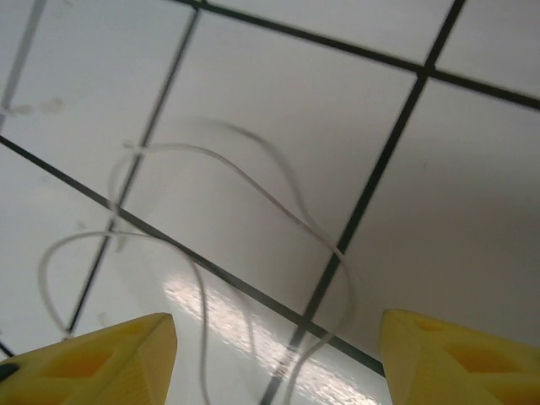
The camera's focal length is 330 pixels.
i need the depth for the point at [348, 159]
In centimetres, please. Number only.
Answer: 12.2
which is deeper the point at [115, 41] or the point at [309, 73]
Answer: point at [115, 41]
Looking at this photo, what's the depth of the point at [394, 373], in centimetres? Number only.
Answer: 8.4
